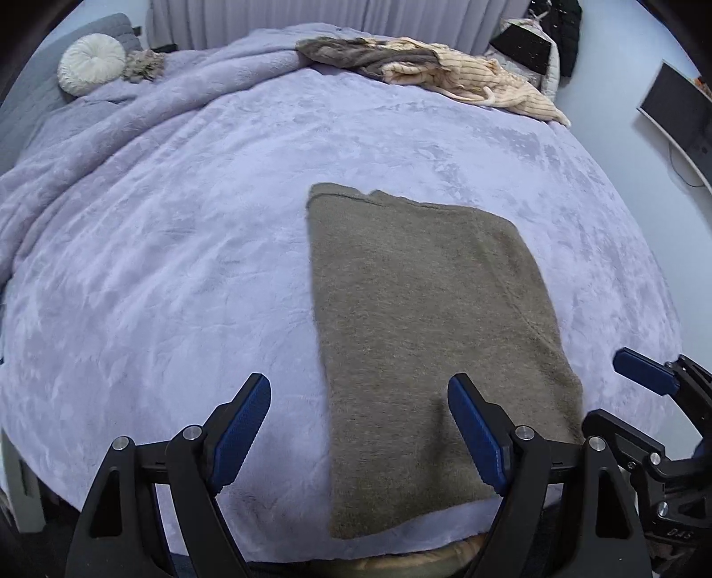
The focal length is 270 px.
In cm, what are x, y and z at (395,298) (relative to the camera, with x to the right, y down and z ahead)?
(2.5, -0.4, 18.1)

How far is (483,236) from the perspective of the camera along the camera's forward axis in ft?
0.765

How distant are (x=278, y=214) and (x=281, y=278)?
8.4 cm

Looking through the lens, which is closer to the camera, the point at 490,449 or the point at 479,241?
the point at 490,449

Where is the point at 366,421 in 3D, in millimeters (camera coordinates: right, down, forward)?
(4, 62, 137)

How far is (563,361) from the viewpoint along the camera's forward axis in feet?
0.532

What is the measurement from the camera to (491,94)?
19.21 inches

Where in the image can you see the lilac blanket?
(178, 248)

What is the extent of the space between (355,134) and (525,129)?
1.564 ft

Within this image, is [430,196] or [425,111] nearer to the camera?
[430,196]

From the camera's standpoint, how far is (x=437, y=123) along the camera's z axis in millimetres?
399

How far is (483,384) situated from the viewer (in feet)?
0.507

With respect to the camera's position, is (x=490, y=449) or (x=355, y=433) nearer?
(x=490, y=449)

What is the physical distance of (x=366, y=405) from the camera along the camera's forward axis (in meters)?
0.141

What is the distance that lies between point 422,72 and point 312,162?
0.455 meters

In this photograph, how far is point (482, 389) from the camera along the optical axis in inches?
5.99

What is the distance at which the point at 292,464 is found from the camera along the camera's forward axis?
0.523 ft

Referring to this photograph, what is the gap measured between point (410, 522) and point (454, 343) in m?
0.136
